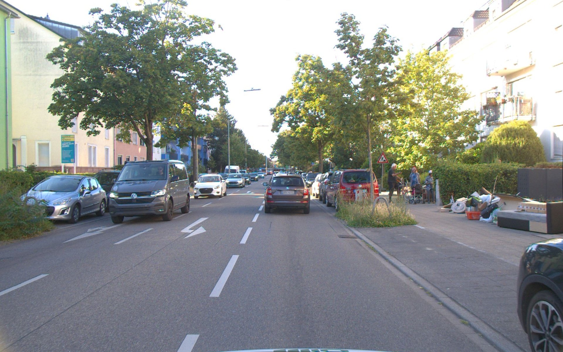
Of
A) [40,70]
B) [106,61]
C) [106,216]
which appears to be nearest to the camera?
[106,216]

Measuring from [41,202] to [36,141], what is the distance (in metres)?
32.7

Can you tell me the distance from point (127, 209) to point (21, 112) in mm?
32191

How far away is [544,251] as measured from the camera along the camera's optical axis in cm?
372

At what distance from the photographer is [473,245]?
9778 mm

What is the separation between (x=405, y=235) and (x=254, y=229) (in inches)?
155

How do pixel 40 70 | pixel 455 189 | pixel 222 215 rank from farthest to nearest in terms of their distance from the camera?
pixel 40 70 > pixel 455 189 > pixel 222 215

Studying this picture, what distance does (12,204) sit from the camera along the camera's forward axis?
39.5 ft

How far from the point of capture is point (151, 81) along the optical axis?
884 inches

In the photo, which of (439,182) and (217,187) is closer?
(439,182)

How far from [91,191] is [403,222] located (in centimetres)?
1075

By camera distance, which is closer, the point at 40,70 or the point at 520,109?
the point at 520,109

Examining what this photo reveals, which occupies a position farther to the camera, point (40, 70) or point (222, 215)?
point (40, 70)

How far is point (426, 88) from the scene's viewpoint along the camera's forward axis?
29.3 meters

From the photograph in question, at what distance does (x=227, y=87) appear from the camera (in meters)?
24.5

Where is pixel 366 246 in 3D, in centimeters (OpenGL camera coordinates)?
(175, -153, -1038)

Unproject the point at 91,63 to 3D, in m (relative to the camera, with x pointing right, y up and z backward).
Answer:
(-9.62, 5.16, -23.47)

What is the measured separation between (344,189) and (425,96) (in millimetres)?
13438

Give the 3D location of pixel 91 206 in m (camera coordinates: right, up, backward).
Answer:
(-7.05, -1.13, -17.15)

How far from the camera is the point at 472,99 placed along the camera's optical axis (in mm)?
35611

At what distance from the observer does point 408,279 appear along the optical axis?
7.11m

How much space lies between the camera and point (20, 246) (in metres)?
10.8

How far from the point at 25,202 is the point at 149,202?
361 centimetres
